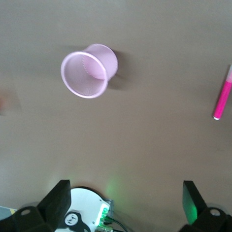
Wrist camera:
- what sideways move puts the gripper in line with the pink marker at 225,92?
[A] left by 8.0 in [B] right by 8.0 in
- [B] right by 8.0 in
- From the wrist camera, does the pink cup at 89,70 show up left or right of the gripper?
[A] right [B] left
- [B] left
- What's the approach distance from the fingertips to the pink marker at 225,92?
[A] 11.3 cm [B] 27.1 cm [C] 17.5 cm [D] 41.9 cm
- [B] 27.1 cm
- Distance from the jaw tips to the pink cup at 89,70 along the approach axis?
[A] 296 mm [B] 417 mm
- [A] 296 mm
